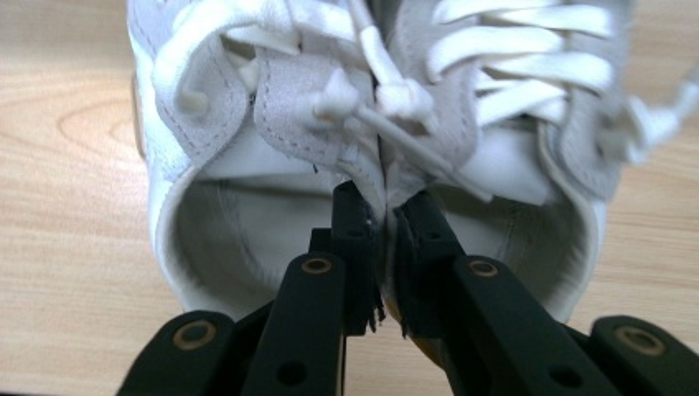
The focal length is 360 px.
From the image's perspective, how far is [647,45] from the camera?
131 millimetres

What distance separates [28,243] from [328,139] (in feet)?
0.53

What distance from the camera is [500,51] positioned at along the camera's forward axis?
0.286 feet

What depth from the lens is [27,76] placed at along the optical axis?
0.14m

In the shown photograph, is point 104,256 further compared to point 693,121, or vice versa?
point 104,256

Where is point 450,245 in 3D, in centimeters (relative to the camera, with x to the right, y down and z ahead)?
(2.2, 1.0, 7.7)

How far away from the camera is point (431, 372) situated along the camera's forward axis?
0.18m

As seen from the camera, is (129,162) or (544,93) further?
(129,162)

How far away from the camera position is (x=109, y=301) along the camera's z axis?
0.17m

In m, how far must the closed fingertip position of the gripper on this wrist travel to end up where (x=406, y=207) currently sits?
0.02

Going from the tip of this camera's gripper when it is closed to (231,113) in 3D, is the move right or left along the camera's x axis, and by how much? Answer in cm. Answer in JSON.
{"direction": "left", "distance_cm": 3.6}

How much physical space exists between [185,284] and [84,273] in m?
0.10

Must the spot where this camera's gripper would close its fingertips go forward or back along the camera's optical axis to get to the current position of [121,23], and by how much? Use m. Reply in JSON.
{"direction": "forward", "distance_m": 0.020}

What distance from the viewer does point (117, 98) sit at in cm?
14.0

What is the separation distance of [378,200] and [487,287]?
36 millimetres

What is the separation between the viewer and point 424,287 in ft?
0.26

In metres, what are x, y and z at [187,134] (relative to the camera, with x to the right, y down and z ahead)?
(-0.036, -0.014, 0.081)

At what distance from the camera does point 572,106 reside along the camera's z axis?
0.281ft

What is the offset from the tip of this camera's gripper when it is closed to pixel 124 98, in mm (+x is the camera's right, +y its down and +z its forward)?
(-97, -46, 27)

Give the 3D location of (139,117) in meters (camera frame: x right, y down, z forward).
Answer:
(-0.083, -0.032, 0.142)

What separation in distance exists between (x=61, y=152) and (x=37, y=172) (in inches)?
0.59

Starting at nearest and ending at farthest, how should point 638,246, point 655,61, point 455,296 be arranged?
1. point 455,296
2. point 655,61
3. point 638,246

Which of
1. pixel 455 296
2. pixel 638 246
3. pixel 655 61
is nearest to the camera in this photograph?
pixel 455 296

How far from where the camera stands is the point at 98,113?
0.465 ft

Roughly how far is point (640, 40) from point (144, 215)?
0.21 m

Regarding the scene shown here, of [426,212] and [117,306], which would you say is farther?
[117,306]
